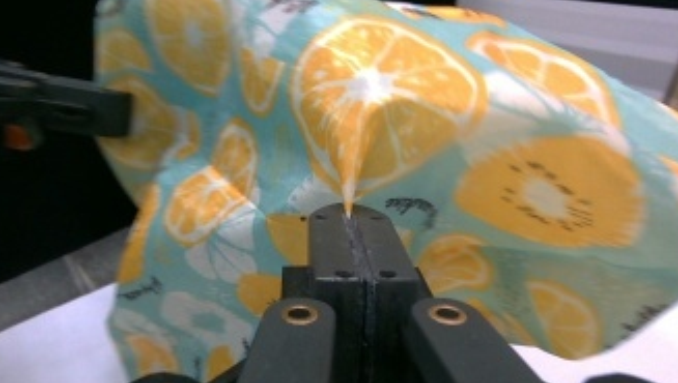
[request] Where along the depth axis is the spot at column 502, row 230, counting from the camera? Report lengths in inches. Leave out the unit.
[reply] 6.3
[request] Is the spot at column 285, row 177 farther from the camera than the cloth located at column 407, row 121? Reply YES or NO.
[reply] YES
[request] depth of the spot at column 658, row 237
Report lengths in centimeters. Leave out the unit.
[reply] 14.9
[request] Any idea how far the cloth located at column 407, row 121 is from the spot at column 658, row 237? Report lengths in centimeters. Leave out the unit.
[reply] 8.9
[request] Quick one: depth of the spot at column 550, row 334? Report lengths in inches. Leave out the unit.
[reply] 6.8
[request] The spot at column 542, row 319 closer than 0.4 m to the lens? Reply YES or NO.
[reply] YES
